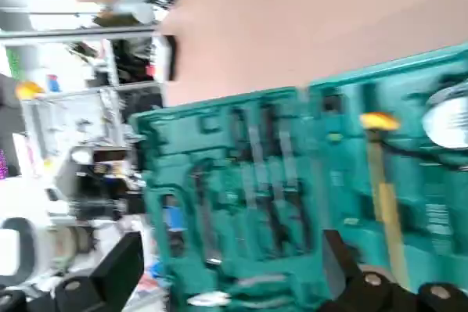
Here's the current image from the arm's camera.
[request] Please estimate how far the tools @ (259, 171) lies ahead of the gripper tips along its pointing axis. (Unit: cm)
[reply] About 26.9 cm along the axis.
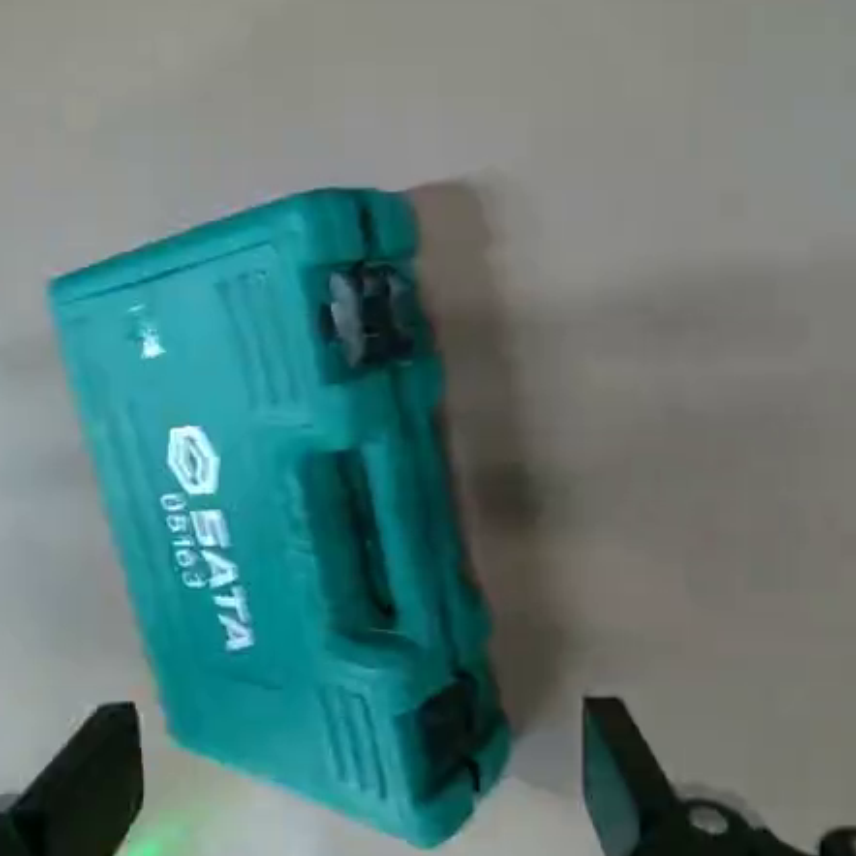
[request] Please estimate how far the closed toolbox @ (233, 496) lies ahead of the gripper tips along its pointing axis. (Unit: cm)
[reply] About 26.5 cm along the axis.
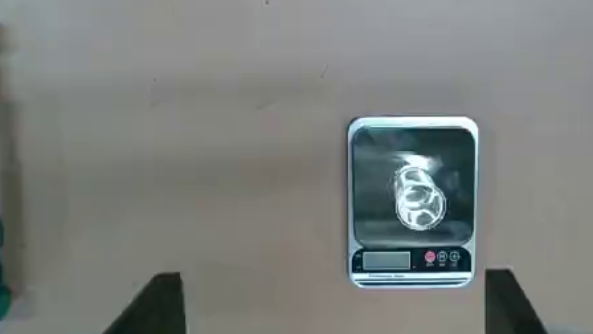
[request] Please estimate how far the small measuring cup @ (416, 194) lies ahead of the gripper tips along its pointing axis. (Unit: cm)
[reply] About 40.4 cm along the axis.
